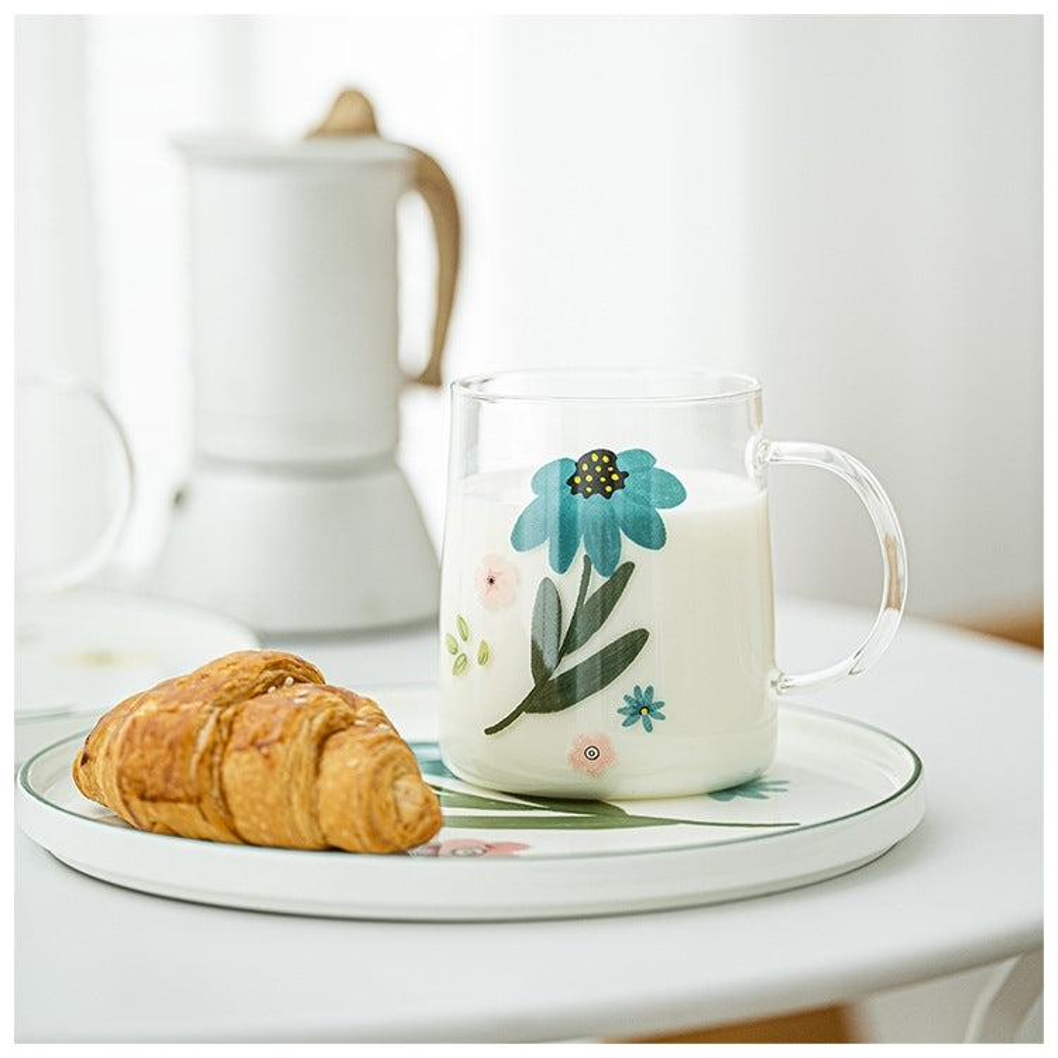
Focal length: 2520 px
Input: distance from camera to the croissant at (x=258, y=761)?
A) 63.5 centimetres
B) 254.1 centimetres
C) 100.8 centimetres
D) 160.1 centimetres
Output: A) 63.5 centimetres
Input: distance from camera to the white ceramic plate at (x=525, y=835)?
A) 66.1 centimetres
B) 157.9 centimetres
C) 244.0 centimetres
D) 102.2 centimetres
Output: A) 66.1 centimetres
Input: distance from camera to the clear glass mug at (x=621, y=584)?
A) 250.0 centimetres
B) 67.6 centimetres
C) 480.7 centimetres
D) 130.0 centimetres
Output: B) 67.6 centimetres
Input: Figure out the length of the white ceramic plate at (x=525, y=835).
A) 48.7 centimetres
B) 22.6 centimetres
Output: B) 22.6 centimetres
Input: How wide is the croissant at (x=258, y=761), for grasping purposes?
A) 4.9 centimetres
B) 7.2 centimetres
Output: A) 4.9 centimetres
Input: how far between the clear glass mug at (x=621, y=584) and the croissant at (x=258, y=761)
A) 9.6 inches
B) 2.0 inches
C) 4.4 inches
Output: C) 4.4 inches
